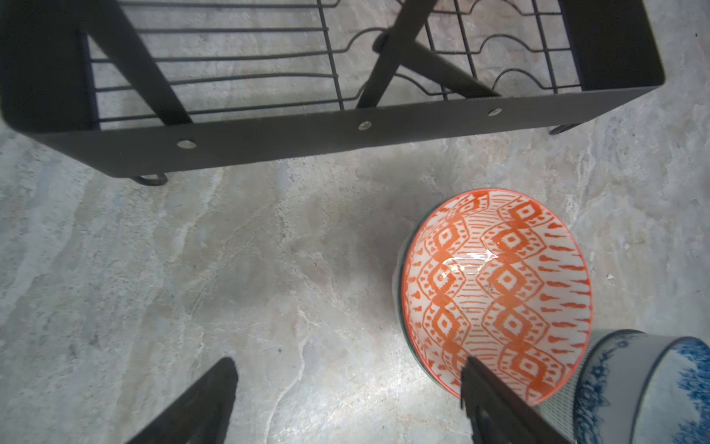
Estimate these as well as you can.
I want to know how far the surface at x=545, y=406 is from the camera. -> About 0.179 meters from the camera.
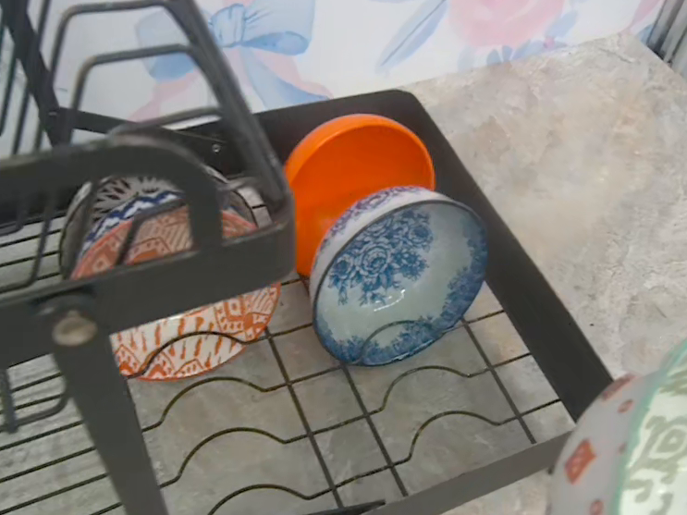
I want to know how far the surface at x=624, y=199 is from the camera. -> About 0.529 meters from the camera.
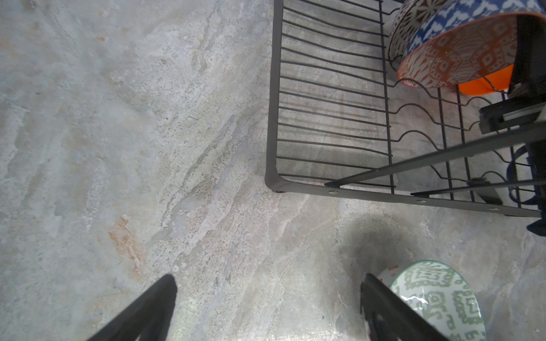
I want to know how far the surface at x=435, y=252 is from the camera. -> About 0.250 meters from the camera.
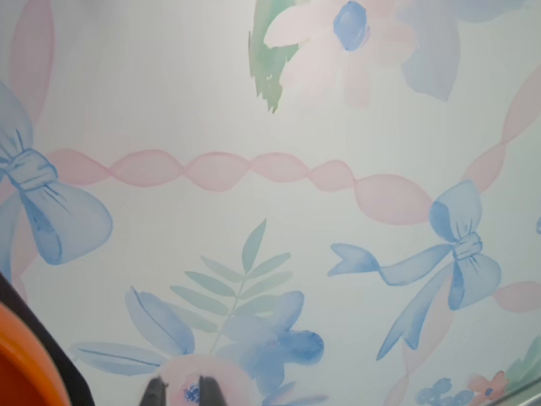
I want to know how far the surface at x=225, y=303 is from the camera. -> About 0.298 meters from the camera.
